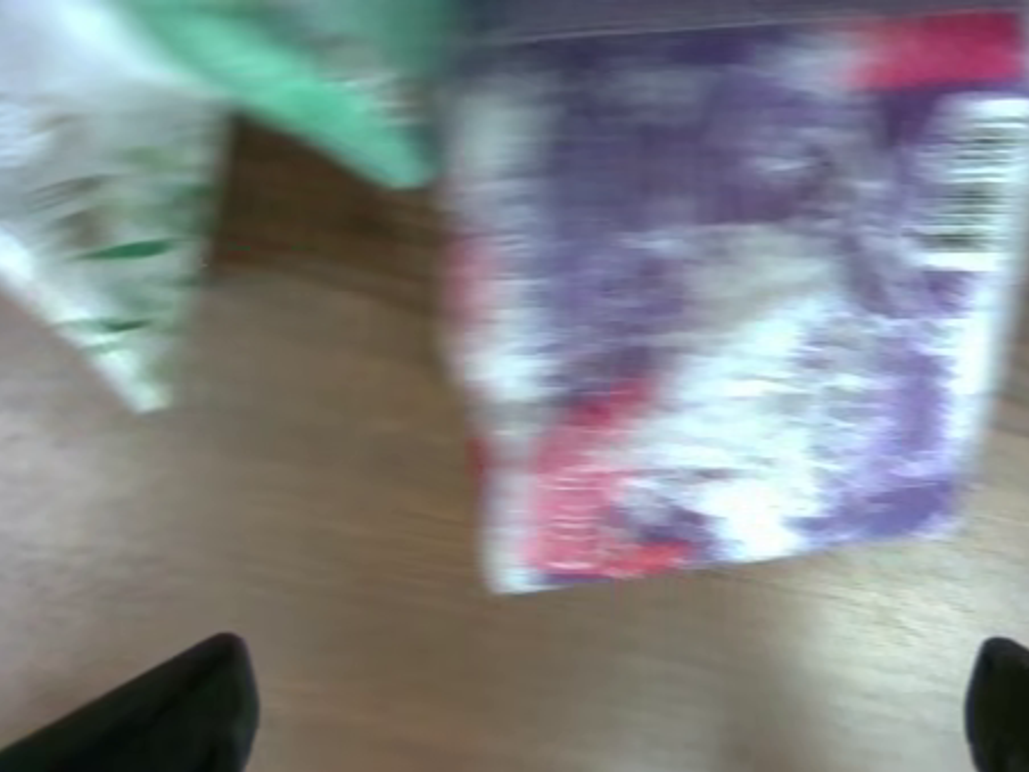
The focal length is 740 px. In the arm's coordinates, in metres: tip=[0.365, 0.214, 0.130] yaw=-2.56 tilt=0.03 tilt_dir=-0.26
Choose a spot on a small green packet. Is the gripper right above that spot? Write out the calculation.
Small green packet: pixel (55, 137)
Going straight down, the gripper lands at: (611, 426)
Gap right in the image ~ -0.124 m
Gap up in the image ~ 0.060 m
Image right, in the arm's axes = (cos(yaw), sin(yaw)) = (cos(-2.56), sin(-2.56)) = (-0.836, -0.549)
Image up, in the arm's axes = (-sin(yaw), cos(yaw)) = (0.549, -0.836)
Move = gap right * image right + gap up * image up = -0.124 * (-0.836, -0.549) + 0.060 * (0.549, -0.836) = (0.137, 0.018) m
New position = tip + move = (0.365, 0.214) + (0.137, 0.018) = (0.502, 0.232) m
Length of the move = sqrt(0.137**2 + 0.018**2) = 0.138 m
Lined up (within 0.02 m)? 0.138 >= 0.02, so no
